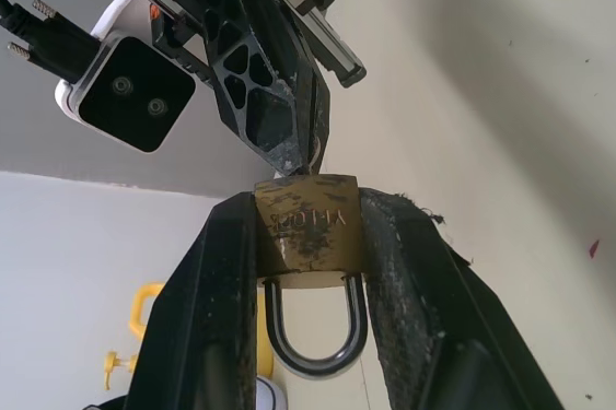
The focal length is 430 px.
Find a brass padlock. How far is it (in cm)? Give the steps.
Position in the image: (310, 227)
Edges: (305, 176), (319, 377)
Apparent span = sqrt((319 - 305)^2 + (377 - 176)^2) = 201 px
Actual span: about 4.2 cm
Distance = focal length * actual span / apparent span = 430 * 4.2 / 201 = 9.0 cm
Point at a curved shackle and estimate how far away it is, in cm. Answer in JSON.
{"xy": [308, 367], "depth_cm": 9.0}
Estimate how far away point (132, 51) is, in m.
0.166
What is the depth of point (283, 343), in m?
0.093
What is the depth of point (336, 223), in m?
0.090
